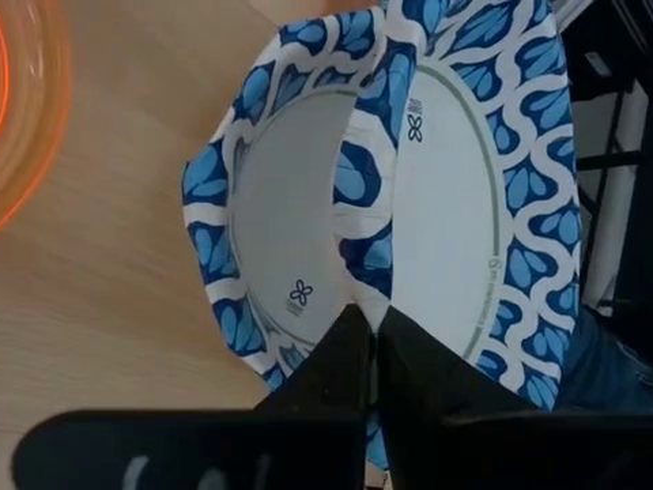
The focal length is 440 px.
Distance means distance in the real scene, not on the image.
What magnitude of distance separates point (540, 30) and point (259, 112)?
0.112m

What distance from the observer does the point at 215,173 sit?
0.137m

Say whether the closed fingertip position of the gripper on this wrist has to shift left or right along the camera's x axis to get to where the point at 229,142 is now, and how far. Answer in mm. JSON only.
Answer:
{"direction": "left", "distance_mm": 43}

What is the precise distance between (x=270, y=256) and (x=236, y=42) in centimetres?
9.6

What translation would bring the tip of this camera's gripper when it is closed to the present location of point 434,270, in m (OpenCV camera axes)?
(0.033, -0.010, 0.070)

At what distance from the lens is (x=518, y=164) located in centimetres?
19.0

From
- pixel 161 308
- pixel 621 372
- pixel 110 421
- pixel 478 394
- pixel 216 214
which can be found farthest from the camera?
pixel 621 372

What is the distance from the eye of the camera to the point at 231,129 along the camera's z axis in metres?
0.143

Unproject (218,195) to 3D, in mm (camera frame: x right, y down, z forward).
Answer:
(-34, -15, 138)

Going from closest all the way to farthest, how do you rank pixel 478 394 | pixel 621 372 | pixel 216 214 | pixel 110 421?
pixel 110 421 < pixel 478 394 < pixel 216 214 < pixel 621 372

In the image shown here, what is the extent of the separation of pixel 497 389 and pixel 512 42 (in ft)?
0.504

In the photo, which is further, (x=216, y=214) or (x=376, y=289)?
(x=216, y=214)

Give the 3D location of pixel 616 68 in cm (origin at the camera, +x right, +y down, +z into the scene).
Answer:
(36.1, -21.9, 53.9)

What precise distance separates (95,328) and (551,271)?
7.13 inches

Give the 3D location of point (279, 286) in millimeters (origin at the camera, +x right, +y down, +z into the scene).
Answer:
(-19, 17, 176)

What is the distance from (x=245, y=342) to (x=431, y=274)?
8.1cm

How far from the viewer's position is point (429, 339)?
82mm

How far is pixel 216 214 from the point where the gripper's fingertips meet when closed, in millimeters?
63

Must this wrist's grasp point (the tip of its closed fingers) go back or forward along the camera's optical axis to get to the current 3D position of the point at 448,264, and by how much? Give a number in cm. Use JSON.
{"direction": "forward", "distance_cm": 7.3}

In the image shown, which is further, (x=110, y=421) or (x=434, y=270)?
(x=434, y=270)

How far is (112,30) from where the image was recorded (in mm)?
164

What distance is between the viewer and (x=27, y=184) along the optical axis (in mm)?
144

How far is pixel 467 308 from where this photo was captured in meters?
0.185

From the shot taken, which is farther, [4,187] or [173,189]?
[173,189]

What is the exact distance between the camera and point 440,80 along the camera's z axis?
17.6cm

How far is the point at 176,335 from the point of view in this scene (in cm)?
17.8

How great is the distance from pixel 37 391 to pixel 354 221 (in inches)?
5.25
